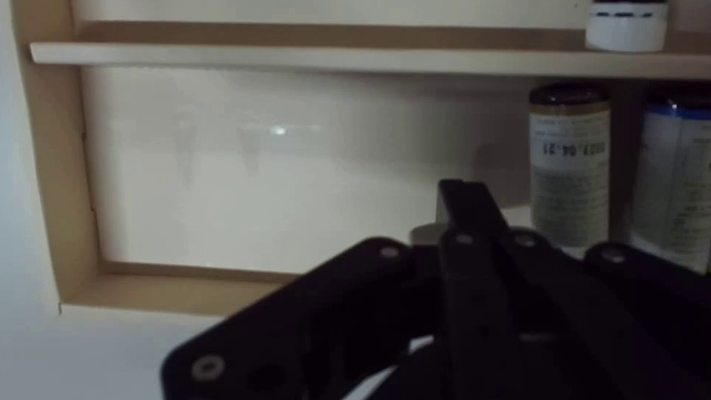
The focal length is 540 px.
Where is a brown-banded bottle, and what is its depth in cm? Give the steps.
Pixel: (569, 173)
Endpoints: (530, 166), (609, 165)
Apparent span = sqrt((609 - 530)^2 + (166 - 165)^2) = 79 px
Real span: about 2.4 cm
Depth = focal length * real span / apparent span = 540 * 2.4 / 79 = 16.4 cm
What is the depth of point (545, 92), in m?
0.17
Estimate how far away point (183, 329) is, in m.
0.22
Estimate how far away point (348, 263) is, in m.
0.12
